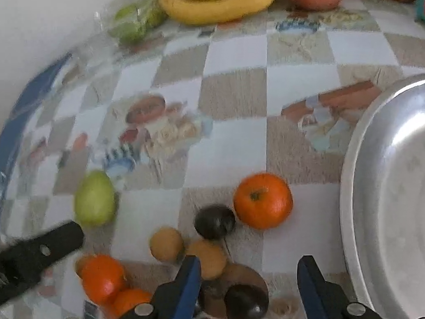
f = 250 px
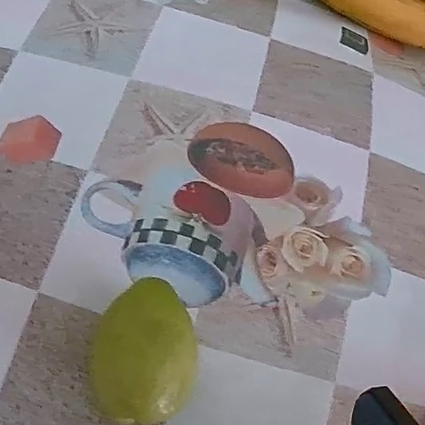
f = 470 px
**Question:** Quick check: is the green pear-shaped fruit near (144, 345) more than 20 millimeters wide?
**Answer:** yes

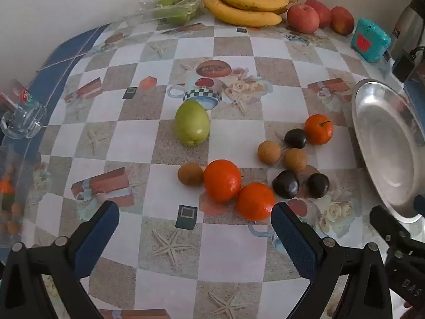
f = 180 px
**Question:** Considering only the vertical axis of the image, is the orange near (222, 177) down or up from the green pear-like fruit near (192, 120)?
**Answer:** down

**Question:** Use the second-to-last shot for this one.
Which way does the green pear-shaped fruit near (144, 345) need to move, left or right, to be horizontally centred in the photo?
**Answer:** right

